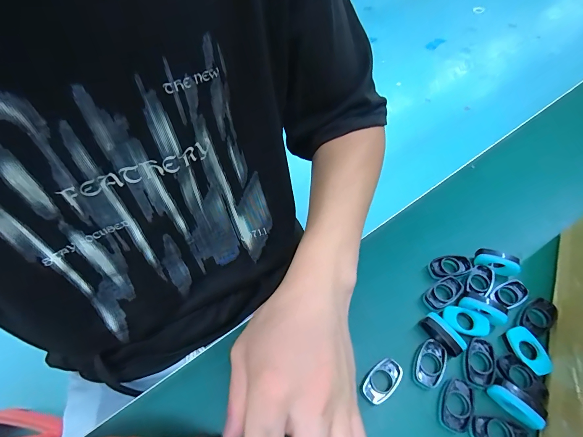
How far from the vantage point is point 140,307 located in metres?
0.284

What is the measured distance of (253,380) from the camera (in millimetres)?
168

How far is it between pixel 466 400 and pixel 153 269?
0.882 ft

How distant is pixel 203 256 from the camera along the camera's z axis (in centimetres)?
30.6

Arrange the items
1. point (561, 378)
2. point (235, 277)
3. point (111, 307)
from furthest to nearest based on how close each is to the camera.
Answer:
point (235, 277)
point (111, 307)
point (561, 378)

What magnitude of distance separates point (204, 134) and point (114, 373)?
0.859 feet

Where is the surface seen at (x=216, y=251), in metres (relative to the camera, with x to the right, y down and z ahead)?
(-0.077, 0.033, 0.310)

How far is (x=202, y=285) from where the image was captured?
315 mm

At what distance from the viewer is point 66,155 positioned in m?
0.189

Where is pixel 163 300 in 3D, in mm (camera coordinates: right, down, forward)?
(-125, 80, 295)

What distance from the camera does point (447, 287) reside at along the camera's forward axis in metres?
0.253

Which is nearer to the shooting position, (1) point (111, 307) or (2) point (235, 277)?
(1) point (111, 307)

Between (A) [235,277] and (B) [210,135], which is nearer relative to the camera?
(B) [210,135]

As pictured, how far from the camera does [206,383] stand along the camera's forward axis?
22.8 cm

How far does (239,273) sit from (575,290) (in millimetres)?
288

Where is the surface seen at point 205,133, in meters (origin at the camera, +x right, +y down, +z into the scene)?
(-0.067, -0.065, 0.233)

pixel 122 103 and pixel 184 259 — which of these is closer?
pixel 122 103

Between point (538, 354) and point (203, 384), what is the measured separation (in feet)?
0.813

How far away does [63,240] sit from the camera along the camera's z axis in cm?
22.0

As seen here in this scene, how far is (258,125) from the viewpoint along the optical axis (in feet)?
0.859

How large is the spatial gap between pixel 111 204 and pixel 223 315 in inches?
6.98

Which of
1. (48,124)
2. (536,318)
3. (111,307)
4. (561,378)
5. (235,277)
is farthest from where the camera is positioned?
(235,277)

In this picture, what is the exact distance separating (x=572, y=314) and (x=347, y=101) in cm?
23.9
